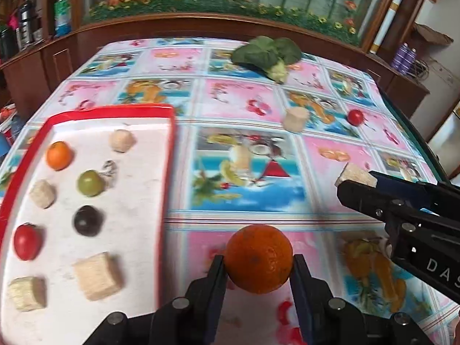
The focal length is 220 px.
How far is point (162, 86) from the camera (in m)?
0.309
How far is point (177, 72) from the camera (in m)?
0.346
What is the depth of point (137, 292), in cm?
14.6
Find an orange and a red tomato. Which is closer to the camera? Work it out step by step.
Orange: pixel (257, 253), depth: about 10.0 cm
Red tomato: pixel (356, 117), depth: about 34.8 cm
Compare the depths: 10.0 < 34.8
Closer: orange
